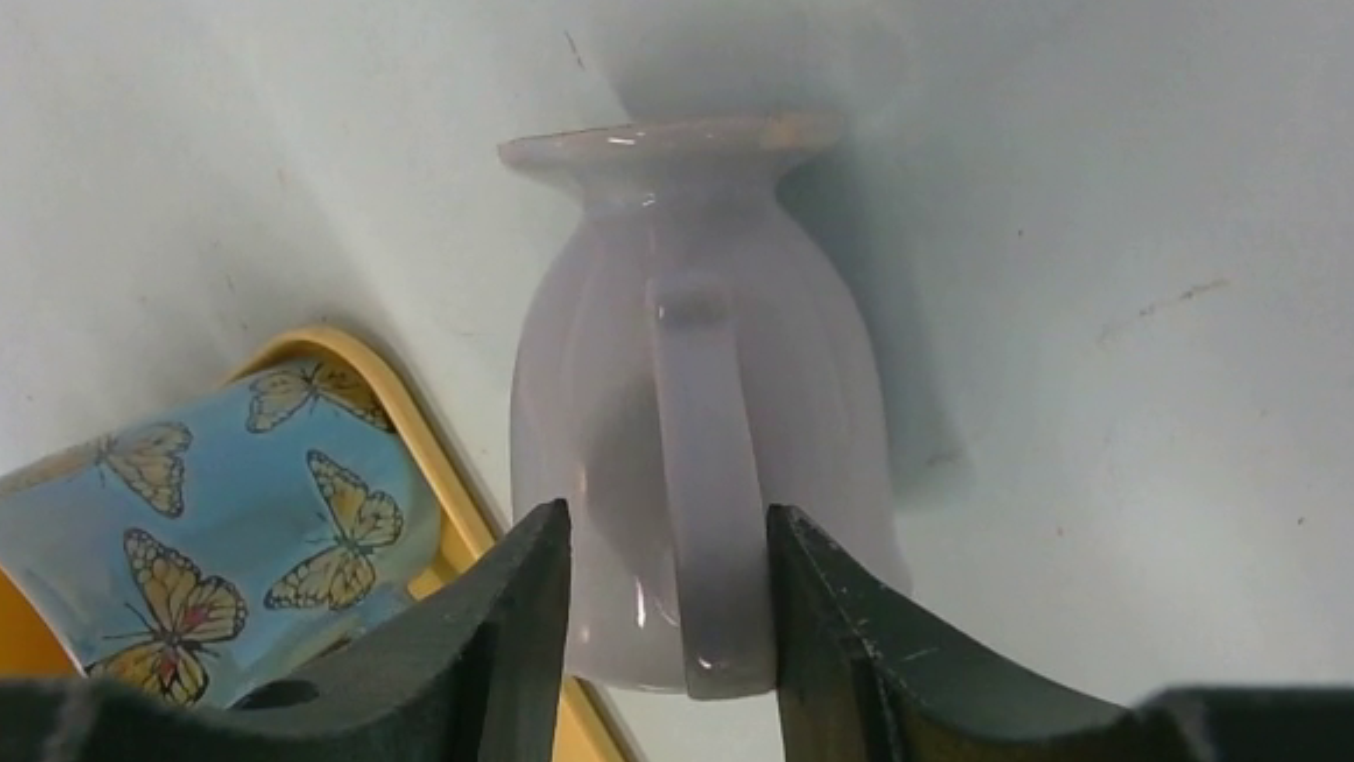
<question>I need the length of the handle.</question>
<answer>Roughly 6.3 cm.</answer>
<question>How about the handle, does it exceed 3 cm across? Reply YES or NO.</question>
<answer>NO.</answer>
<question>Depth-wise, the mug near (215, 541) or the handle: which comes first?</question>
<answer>The handle.</answer>
